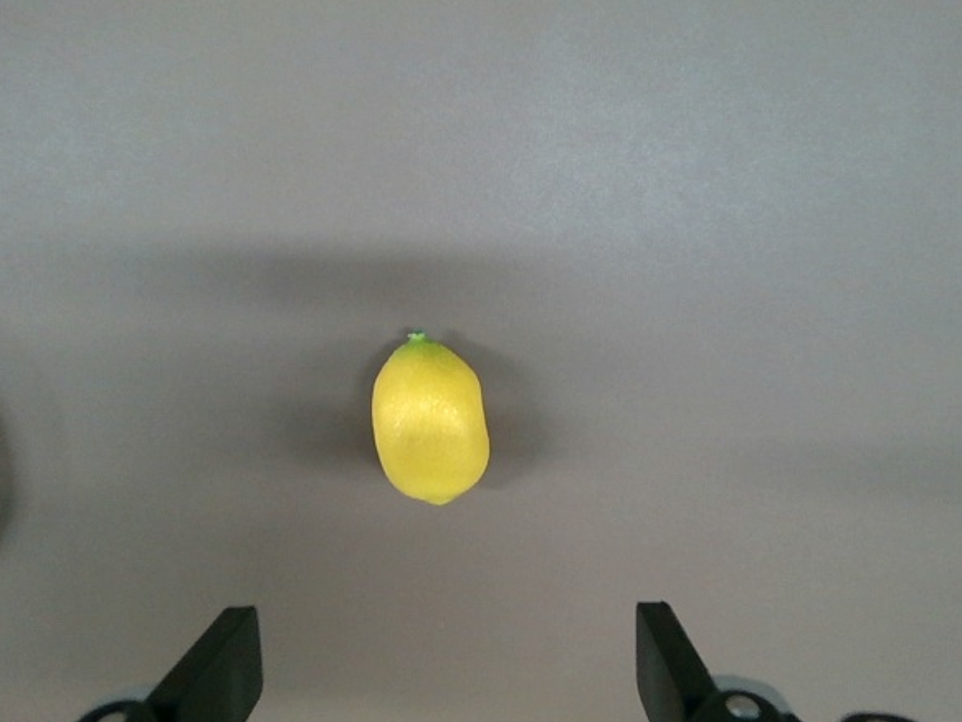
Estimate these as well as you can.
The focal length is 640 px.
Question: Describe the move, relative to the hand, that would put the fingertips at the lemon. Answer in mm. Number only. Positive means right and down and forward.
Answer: (-20, -26, 161)

